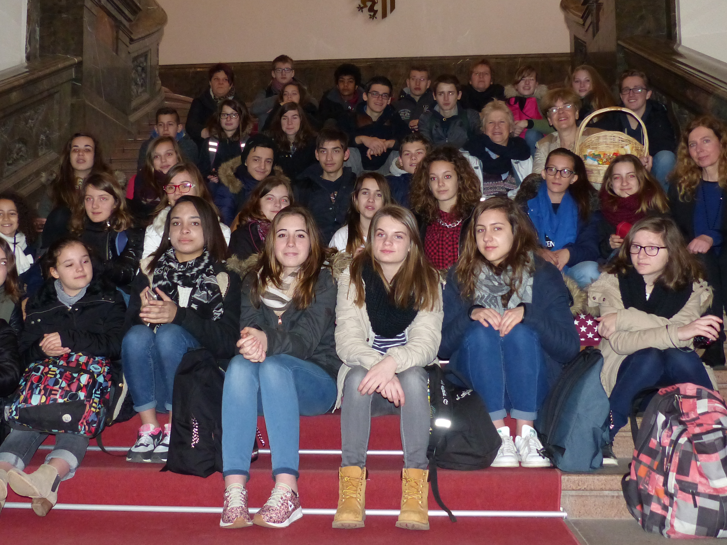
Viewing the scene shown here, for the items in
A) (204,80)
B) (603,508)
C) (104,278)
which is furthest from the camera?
(204,80)

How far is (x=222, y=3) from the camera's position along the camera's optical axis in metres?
10.3

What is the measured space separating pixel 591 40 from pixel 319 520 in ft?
18.2

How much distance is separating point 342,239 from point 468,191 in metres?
0.65

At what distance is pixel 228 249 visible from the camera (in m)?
3.77

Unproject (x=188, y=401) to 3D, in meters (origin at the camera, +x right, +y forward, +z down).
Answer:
(-0.61, 2.95, 0.45)

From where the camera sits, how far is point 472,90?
22.4 feet

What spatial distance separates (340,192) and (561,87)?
1.62m

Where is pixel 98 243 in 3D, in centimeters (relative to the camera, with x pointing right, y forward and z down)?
(-133, 419, -15)

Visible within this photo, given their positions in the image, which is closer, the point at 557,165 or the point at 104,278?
the point at 104,278

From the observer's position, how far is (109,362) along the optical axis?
324 cm

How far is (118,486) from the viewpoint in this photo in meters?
2.95

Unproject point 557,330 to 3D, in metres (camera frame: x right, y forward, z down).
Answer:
(0.72, 3.17, 0.21)

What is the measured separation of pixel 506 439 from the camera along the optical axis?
310 cm

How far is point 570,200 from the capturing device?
4289 mm

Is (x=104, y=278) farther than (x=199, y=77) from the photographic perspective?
No

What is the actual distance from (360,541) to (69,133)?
4.64 m

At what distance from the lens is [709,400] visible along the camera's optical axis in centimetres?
276

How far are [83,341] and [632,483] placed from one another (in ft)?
6.65

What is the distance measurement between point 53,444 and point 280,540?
123 cm

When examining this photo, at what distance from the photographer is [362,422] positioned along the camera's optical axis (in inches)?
113

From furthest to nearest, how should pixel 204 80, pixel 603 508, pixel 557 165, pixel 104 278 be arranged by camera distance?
pixel 204 80
pixel 557 165
pixel 104 278
pixel 603 508

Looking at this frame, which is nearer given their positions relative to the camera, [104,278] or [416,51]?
[104,278]
